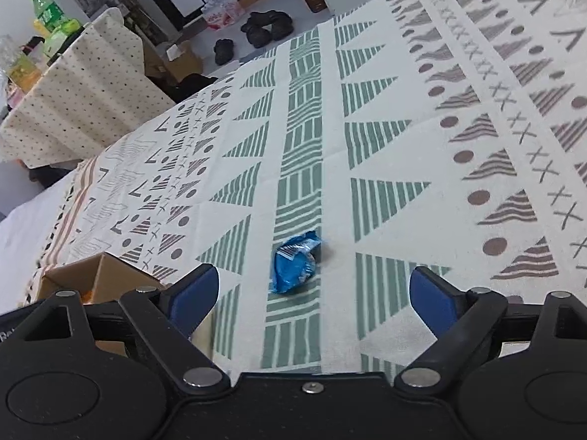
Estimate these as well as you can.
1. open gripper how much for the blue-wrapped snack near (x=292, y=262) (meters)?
Approx. 0.03 metres.
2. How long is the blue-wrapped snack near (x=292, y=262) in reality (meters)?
Approx. 0.05 metres.
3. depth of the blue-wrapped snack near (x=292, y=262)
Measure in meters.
Approx. 0.28 metres.
